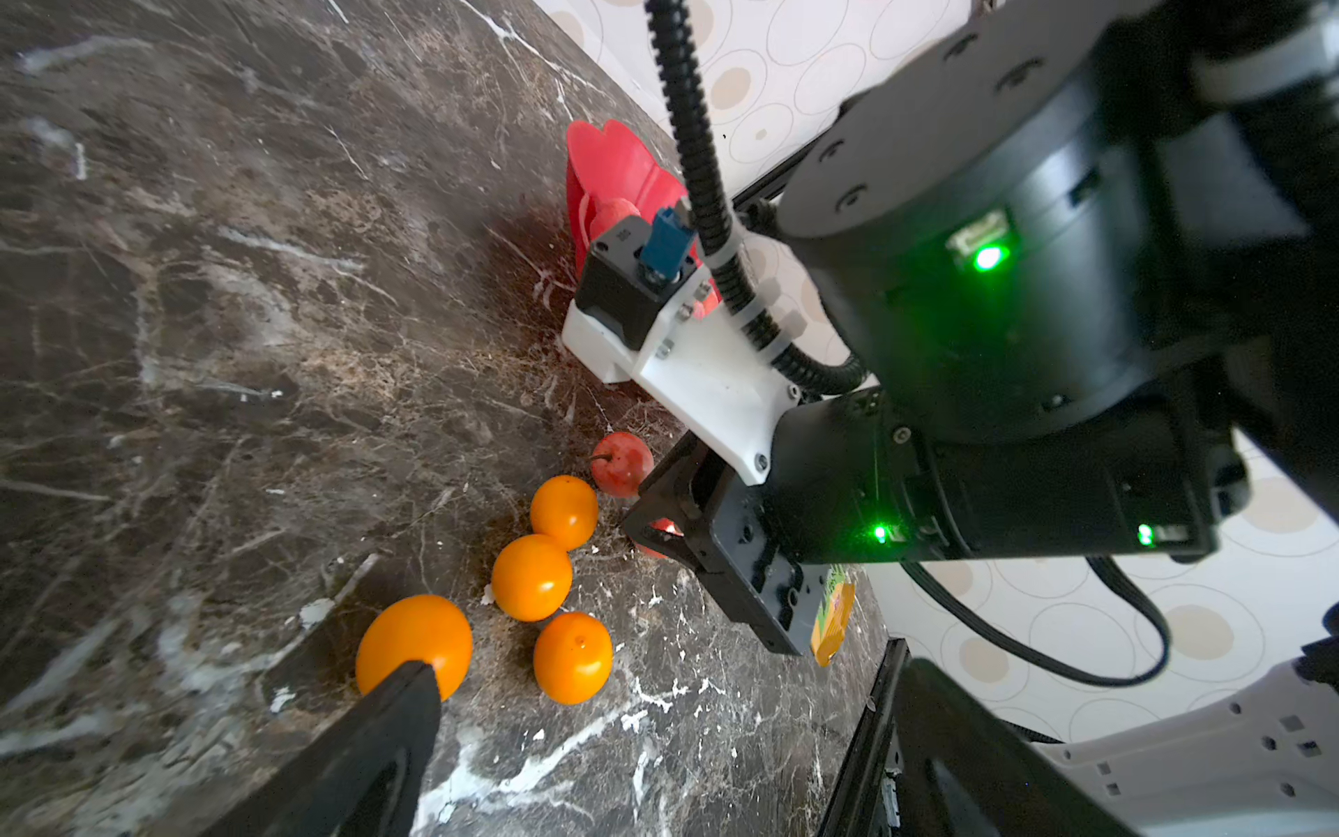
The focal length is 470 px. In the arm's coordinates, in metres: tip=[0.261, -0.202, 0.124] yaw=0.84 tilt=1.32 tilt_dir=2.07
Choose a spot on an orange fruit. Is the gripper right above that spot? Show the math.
Orange fruit: pixel (412, 644)
Where the gripper would land: (377, 734)
Offset right in the image ≈ -0.010 m (measured parallel to the ground, though from here the point appears right of the landing spot)
Offset up in the image ≈ 0.019 m
Image right, in the arm's axes = (cos(yaw), sin(yaw)) = (cos(0.84), sin(0.84)) = (0.667, 0.745)
Image up, in the arm's axes = (-sin(yaw), cos(yaw)) = (-0.745, 0.667)
Move = offset right × image right + offset up × image up = -0.010 × (0.667, 0.745) + 0.019 × (-0.745, 0.667) = (-0.021, 0.005) m
Goal = tip + move = (0.261, -0.202) + (-0.021, 0.005) = (0.240, -0.197) m
Distance to move = √((-0.021)² + 0.005²) = 0.022 m
Lined up (within 0.02 m)? 0.022 ≥ 0.02, so no
